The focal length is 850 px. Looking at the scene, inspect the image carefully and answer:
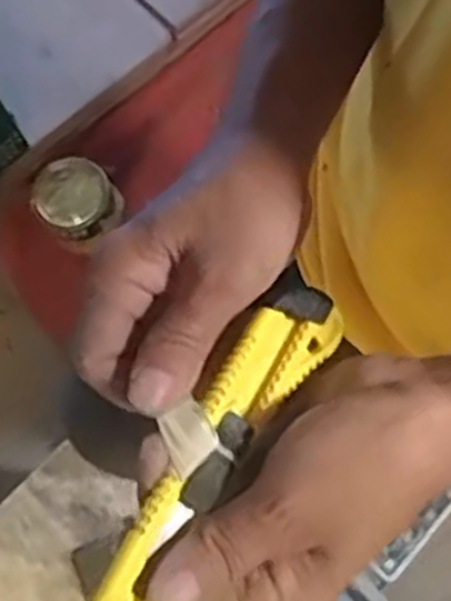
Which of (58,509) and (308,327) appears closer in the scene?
(308,327)

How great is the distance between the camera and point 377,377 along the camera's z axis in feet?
1.076

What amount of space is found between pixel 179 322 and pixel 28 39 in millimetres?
1984

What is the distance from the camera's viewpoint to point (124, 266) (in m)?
0.333

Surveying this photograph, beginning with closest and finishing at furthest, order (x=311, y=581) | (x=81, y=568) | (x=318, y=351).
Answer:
(x=311, y=581)
(x=318, y=351)
(x=81, y=568)

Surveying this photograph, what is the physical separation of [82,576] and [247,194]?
0.700 meters

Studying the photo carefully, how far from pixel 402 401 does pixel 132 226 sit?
0.123 m

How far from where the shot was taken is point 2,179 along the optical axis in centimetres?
193.8

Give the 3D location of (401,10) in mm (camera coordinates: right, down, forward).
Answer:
(74, -121, 339)

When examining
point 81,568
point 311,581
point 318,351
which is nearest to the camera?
point 311,581

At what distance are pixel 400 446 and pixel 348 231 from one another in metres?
0.228

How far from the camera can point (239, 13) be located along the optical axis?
212.8cm

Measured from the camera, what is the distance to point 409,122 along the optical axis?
36.2 cm

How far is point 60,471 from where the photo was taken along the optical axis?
96.9 centimetres

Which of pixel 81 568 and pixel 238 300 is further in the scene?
pixel 81 568

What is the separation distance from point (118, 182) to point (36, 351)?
483mm

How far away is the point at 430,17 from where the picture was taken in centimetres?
31.3

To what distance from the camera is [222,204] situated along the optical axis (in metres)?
0.325

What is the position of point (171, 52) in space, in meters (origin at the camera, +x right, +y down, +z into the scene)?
(-0.136, -0.617, 2.071)

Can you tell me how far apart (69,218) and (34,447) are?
1.692ft

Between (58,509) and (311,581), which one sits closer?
(311,581)

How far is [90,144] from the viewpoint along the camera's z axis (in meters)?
2.057

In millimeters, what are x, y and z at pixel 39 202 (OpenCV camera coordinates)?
(-400, -214, 1856)
